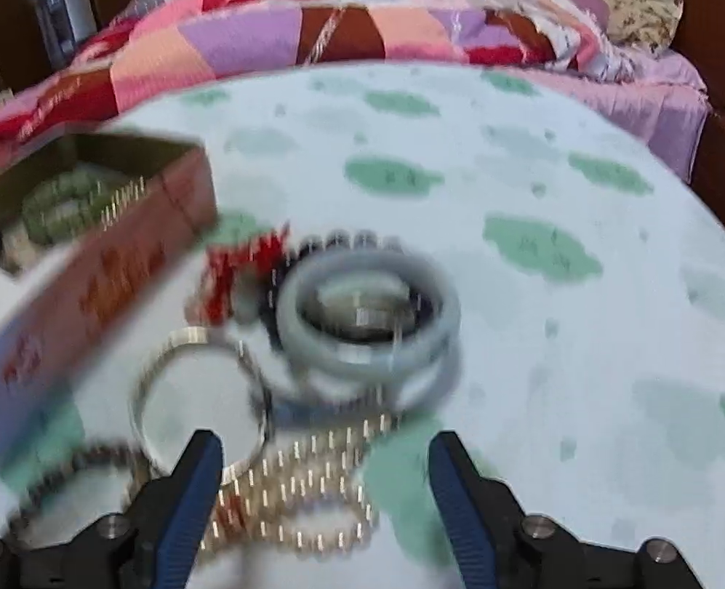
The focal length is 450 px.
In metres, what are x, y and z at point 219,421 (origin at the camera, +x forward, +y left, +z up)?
(0.164, 0.056, -0.050)

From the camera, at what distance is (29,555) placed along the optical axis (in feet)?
0.191

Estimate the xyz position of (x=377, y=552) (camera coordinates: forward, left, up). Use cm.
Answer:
(12.9, -0.6, -8.4)

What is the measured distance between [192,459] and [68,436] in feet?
0.331

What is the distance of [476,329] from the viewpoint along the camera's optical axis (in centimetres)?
19.7

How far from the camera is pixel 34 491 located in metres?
0.126

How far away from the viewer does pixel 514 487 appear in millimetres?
143

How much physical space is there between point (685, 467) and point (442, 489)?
0.120 metres

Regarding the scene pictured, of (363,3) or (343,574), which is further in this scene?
(363,3)

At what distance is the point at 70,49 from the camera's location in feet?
10.326

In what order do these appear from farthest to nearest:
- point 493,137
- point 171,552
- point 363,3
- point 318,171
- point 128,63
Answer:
point 363,3 > point 128,63 > point 493,137 > point 318,171 > point 171,552

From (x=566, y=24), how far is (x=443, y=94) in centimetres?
94.8

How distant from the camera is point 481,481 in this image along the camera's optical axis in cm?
9.2

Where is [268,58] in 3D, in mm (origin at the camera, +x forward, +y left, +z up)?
(788, 175, 475)

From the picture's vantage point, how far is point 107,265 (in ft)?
0.604

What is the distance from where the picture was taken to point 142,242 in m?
0.204

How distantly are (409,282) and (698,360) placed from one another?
0.154m

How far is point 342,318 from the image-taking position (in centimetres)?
17.9

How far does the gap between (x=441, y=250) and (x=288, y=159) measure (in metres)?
0.137

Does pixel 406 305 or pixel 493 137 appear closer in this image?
pixel 406 305

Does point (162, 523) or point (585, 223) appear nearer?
point (162, 523)

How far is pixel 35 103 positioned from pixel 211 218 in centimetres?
84.1

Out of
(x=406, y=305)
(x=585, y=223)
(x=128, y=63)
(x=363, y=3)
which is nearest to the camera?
(x=406, y=305)
